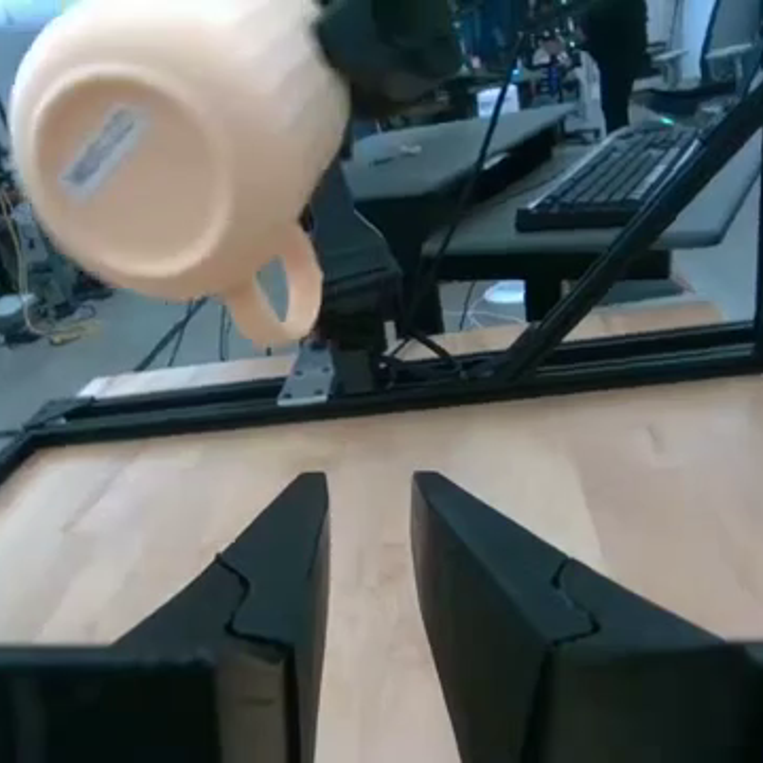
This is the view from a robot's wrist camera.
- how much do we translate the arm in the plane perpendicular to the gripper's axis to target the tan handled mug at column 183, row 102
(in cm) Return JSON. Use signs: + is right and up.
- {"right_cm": -4.6, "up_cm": 6.5}
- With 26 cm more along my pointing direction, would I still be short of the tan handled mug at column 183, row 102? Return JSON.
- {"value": false}
